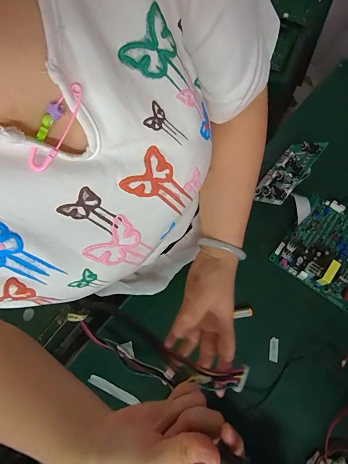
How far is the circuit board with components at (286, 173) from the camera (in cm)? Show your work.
Edge pixels: (314, 142), (263, 202)
Real span ≈ 16.2 cm
Span in the image = √((314 - 263)² + (202 - 142)²) = 79 px
Focal length ≈ 280 px
Depth = focal length · real span / span in the image = 280 · 16.2 / 79 = 57.4 cm
